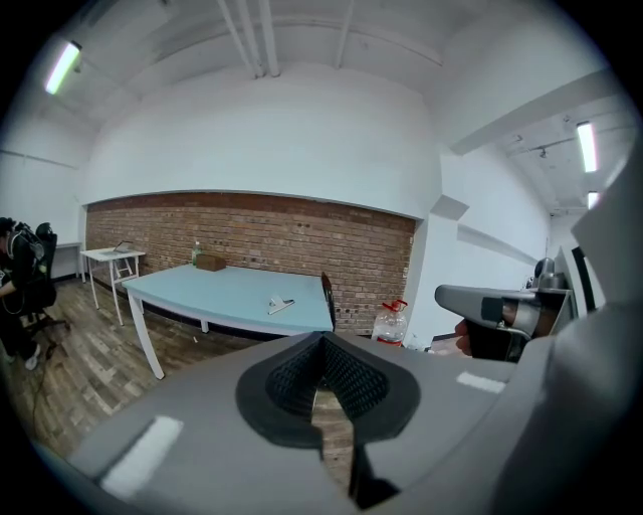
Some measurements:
Is the point at (234, 340) out past 80 centimetres from the camera? Yep
Is the brown box at (209, 263) out past 42 centimetres from the camera? Yep
Is the point at (273, 289) out past 50 centimetres from the camera? Yep
